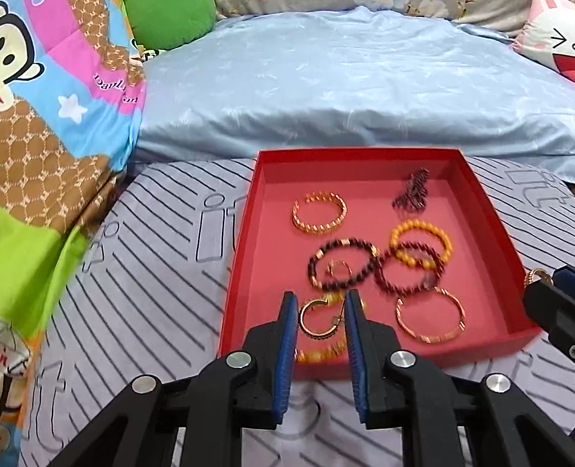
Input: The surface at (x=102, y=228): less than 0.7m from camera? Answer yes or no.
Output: Yes.
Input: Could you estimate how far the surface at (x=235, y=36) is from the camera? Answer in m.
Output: 0.834m.
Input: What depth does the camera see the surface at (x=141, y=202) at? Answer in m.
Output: 0.394m.
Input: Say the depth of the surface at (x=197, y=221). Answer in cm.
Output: 35.9cm.
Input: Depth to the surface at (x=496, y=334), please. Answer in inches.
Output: 8.7in.
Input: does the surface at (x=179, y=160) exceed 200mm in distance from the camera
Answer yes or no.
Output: Yes.
